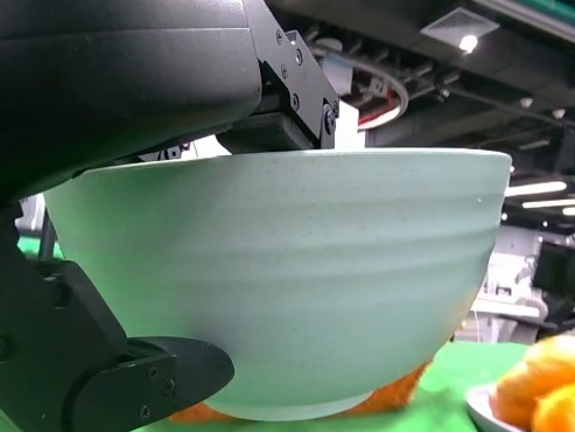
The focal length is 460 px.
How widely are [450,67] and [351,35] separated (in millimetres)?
1261

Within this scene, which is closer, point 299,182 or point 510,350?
point 299,182

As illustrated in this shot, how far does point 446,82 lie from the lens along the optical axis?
5.416 m

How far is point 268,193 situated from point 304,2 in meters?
4.476

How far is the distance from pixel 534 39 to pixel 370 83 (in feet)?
5.904

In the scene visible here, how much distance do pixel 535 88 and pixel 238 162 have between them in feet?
19.797

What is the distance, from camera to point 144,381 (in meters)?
0.080

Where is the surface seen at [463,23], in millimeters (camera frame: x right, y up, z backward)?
(1563, 1703, -4127)

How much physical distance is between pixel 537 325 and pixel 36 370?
6.517 ft

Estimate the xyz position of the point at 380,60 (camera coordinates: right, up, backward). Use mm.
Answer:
(1060, 1772, -5278)

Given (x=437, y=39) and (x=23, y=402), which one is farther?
(x=437, y=39)

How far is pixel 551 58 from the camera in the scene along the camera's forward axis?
491.7 centimetres

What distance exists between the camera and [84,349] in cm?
7.2

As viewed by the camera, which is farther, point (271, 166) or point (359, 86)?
point (359, 86)

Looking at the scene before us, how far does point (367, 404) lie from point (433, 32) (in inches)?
178.94

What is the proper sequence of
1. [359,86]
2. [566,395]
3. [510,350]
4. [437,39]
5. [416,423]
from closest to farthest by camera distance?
[566,395]
[416,423]
[510,350]
[437,39]
[359,86]

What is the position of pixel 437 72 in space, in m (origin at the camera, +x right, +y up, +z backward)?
(1.776, 1.686, -5.481)

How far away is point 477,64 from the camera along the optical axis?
4890 mm

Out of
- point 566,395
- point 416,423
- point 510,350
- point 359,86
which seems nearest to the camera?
point 566,395

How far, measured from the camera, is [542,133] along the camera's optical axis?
632.8 cm

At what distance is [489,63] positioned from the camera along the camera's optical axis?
15.863 feet

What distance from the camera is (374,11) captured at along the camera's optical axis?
4100 mm

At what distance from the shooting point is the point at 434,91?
19.663 feet
